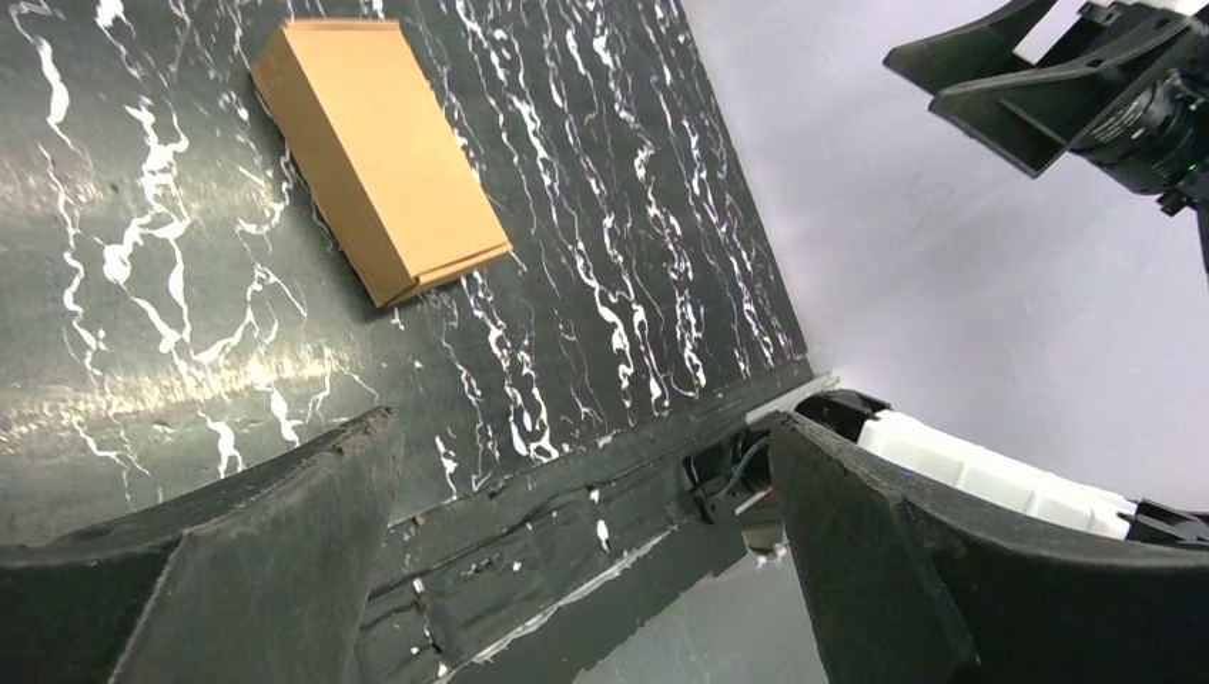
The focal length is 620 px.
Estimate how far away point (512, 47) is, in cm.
60.2
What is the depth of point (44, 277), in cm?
30.3
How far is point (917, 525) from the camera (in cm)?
8.3
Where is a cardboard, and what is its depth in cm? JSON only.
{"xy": [341, 84], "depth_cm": 39.3}
